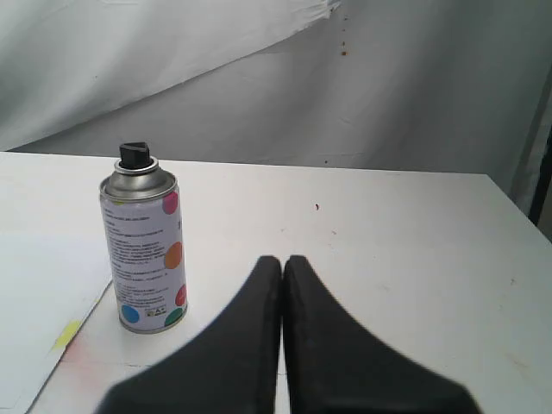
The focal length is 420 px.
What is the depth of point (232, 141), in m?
0.996
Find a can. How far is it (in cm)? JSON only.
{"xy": [144, 250], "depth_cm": 33.4}
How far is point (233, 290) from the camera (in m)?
0.426
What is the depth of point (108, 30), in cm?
86.8
